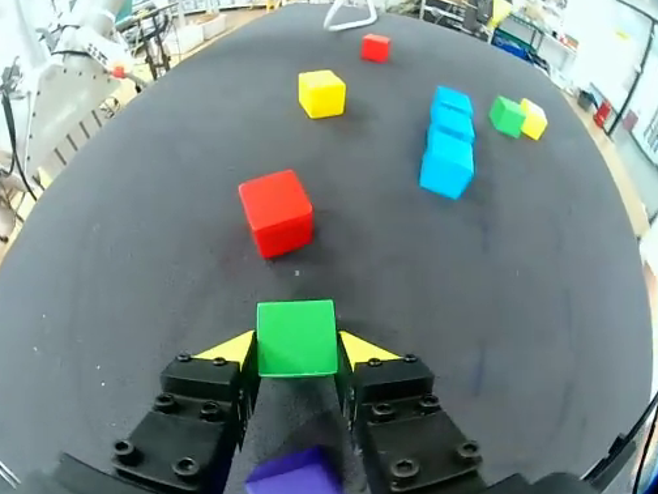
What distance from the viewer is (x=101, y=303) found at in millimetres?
122

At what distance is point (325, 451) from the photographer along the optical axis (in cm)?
10.0

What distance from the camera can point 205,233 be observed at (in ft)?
0.497

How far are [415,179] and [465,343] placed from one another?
11.3 cm

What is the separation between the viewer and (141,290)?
5.12 inches

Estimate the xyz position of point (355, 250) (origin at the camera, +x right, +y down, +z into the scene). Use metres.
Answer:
(0.015, 0.002, 0.152)

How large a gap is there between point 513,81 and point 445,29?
0.256 m

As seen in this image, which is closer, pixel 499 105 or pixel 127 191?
pixel 127 191

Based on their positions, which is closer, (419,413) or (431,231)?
(419,413)

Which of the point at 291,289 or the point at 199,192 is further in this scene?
the point at 199,192

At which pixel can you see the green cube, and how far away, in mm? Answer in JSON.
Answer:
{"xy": [298, 336], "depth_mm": 93}

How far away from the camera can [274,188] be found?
0.432 ft

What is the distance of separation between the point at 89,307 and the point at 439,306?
0.206 metres

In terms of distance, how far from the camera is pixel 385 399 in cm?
6.9

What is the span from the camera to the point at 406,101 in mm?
240

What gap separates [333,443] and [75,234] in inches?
8.69

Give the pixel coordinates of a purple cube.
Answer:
(298,492)

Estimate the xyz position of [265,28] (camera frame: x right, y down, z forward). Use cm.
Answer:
(-10.2, -37.8, 35.8)

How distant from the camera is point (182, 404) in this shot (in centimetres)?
6.1
